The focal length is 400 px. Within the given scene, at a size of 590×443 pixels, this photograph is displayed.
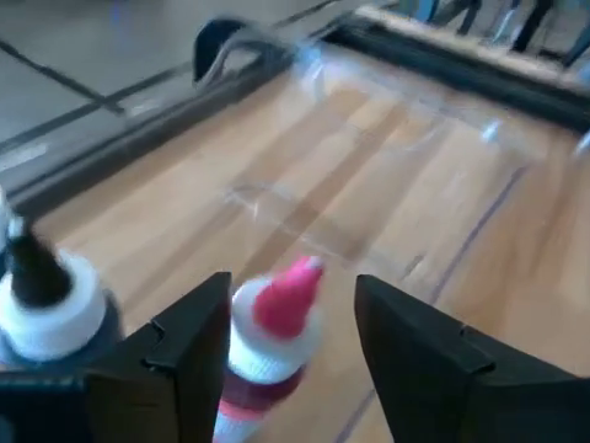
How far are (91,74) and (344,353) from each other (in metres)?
2.31

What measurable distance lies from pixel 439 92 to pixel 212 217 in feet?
1.11

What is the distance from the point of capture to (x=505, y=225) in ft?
1.06

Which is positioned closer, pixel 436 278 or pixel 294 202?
pixel 436 278

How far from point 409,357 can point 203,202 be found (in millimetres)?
226

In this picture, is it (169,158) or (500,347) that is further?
(169,158)

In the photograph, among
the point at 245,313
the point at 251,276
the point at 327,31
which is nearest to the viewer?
the point at 245,313

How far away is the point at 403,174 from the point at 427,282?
4.57 inches

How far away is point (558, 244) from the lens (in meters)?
0.32

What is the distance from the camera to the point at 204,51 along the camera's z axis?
427mm

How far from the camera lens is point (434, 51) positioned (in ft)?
1.74

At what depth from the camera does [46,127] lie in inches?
65.22

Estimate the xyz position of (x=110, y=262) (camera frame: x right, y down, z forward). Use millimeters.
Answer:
(-112, 25, 232)

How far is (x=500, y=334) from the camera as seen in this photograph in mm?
248

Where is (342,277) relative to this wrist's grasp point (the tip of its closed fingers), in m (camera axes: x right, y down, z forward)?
(0.028, 0.016, 0.147)

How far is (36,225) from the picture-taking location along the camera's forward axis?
240 mm

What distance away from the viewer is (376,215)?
306 millimetres

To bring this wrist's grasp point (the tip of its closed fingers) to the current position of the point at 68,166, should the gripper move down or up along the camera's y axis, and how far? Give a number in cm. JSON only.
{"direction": "up", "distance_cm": 5.8}

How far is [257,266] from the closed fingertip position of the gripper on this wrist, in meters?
0.14

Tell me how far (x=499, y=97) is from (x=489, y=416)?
50.0cm

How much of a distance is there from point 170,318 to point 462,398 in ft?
0.17

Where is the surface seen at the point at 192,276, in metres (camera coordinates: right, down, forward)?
(-0.062, 0.033, 0.237)

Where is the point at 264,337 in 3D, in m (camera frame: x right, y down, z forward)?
(-0.008, 0.031, 0.105)

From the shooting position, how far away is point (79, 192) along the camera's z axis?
264mm

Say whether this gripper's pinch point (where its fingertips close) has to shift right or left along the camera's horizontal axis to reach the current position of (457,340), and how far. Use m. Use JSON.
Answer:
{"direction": "right", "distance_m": 0.027}

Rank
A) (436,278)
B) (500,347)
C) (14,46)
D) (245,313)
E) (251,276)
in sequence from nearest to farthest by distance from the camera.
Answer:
(500,347) → (245,313) → (251,276) → (436,278) → (14,46)

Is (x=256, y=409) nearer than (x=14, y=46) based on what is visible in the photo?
Yes
